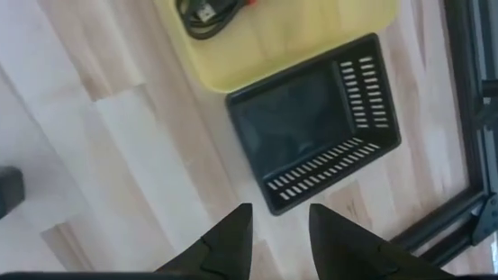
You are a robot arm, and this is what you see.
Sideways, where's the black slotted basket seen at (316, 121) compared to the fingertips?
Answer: Right: 5.7 cm.
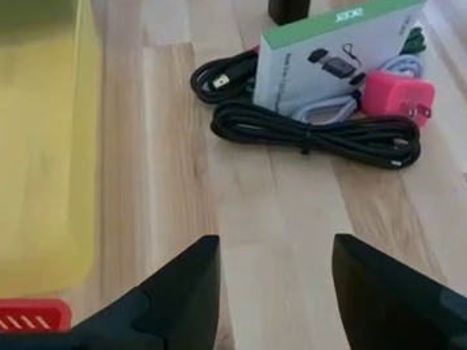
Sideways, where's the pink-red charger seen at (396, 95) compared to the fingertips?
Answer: Right: 9.4 cm.
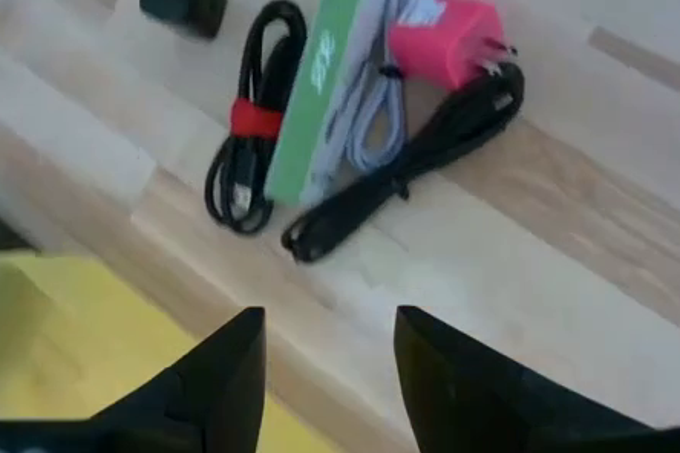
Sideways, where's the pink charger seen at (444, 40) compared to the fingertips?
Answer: Right: 5.8 cm.
